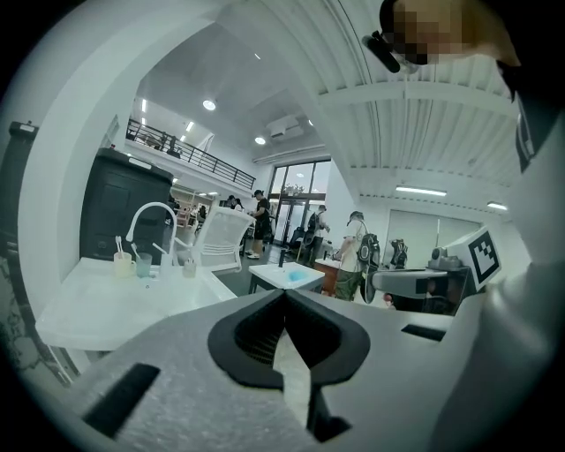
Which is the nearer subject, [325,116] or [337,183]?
[325,116]

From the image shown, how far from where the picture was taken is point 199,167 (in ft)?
16.090

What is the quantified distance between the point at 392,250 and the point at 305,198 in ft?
13.014

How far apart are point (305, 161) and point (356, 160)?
3.989 m

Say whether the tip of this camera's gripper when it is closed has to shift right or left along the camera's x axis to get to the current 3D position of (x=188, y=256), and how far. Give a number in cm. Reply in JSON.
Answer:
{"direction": "left", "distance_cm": 67.7}

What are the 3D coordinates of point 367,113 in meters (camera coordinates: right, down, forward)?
(1.142, -1.480, 1.288)

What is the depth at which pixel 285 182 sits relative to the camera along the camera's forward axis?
6.551 m

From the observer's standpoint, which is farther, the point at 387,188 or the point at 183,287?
the point at 387,188

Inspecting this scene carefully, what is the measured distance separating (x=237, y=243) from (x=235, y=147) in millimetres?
6616

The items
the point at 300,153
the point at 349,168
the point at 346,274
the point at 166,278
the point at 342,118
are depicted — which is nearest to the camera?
the point at 166,278

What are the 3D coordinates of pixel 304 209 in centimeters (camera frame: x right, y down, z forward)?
(95.5, -62.1, 574.8)

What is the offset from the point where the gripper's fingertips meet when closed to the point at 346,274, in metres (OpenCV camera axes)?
(0.674, 0.483, 1.175)

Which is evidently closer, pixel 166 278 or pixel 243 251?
pixel 166 278

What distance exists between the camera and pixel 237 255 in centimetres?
120.2

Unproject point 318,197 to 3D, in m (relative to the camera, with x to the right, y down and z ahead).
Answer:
(1.532, -1.132, 5.502)

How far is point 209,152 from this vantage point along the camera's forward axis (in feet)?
16.969

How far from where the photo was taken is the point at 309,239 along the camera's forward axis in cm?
335.8

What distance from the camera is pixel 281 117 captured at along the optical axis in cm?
442.5

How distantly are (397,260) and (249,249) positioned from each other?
4078 mm

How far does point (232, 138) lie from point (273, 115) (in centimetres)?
236.5

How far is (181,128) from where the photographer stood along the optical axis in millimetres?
4011

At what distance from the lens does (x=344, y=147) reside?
211.5cm

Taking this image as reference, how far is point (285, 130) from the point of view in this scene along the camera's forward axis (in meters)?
4.890

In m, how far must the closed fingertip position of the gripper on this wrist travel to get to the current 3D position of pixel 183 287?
0.680

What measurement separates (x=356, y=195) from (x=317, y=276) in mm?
3755

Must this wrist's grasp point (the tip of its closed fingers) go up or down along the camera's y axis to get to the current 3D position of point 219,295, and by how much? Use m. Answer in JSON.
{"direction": "down", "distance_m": 0.269}

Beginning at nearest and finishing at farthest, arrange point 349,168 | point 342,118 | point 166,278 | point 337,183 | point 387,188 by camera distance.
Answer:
point 166,278, point 342,118, point 349,168, point 387,188, point 337,183
